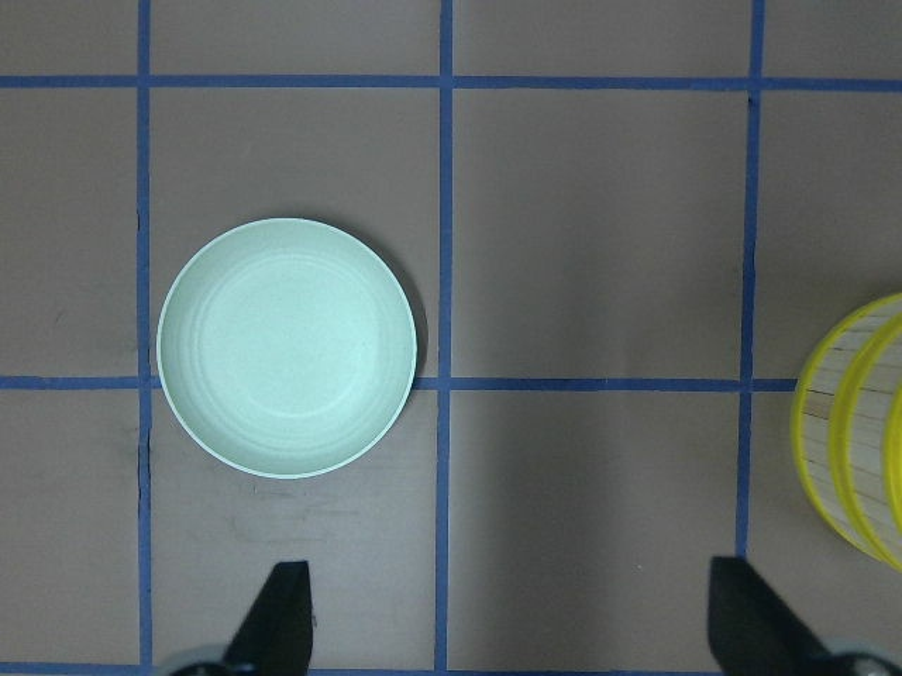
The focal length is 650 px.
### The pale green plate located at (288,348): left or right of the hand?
left

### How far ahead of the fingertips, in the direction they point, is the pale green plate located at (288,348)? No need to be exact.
365 millimetres

